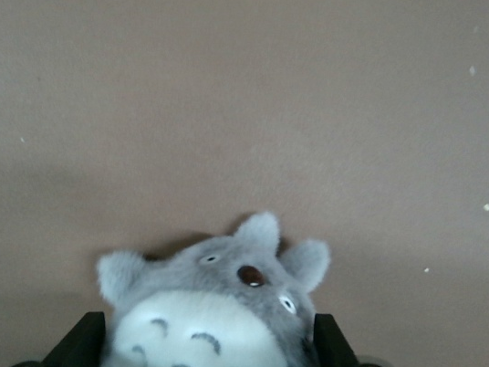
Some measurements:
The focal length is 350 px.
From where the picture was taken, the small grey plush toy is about 12 cm away.
